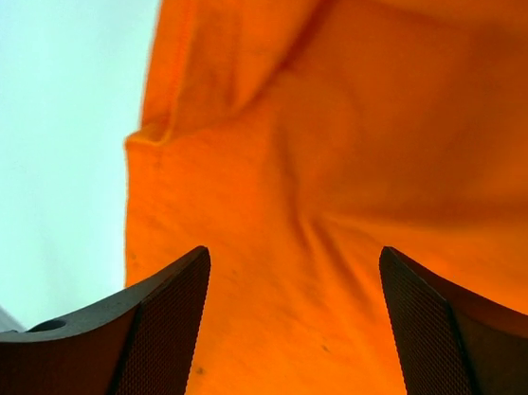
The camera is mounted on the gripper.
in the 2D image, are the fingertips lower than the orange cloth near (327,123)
Yep

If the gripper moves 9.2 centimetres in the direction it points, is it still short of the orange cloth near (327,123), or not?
Nope

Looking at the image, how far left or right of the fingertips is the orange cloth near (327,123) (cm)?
1.5 centimetres right

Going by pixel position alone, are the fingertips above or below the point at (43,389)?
Above

